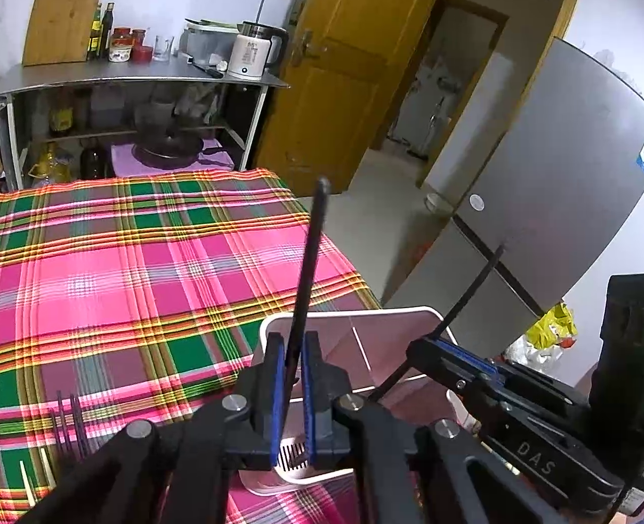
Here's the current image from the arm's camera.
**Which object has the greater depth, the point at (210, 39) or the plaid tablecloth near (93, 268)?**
The point at (210, 39).

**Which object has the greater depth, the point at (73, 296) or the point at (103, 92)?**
The point at (103, 92).

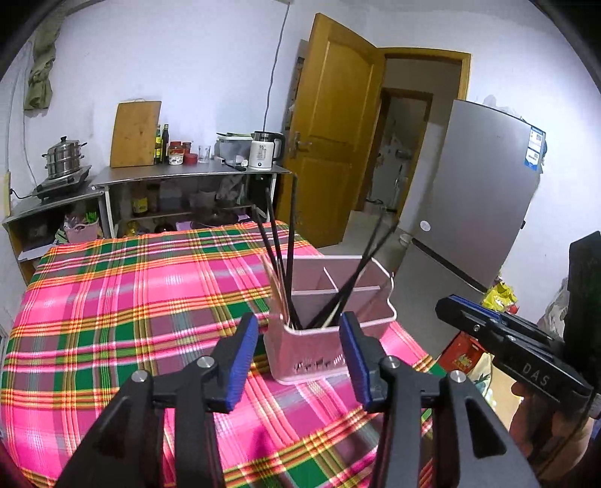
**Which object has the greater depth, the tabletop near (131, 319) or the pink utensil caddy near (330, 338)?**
The tabletop.

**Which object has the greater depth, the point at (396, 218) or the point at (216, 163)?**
The point at (396, 218).

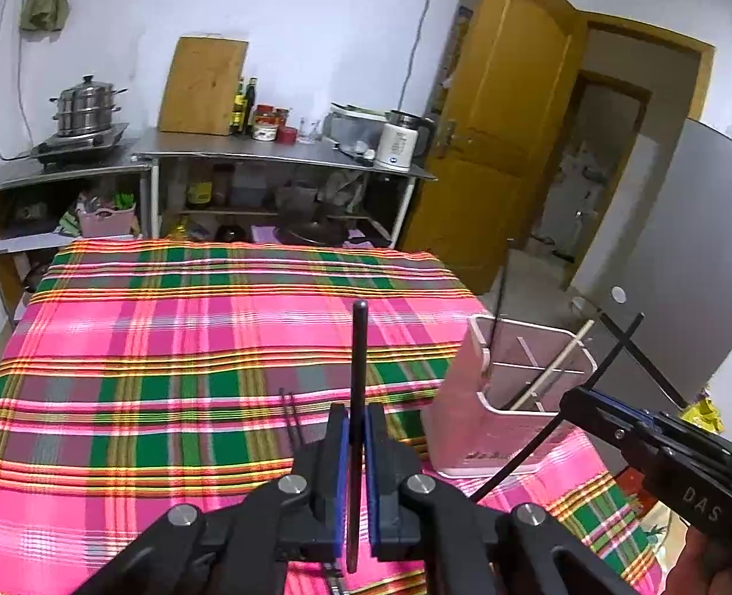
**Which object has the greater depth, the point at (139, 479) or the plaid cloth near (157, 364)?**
The plaid cloth near (157, 364).

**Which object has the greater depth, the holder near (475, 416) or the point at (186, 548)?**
The holder near (475, 416).

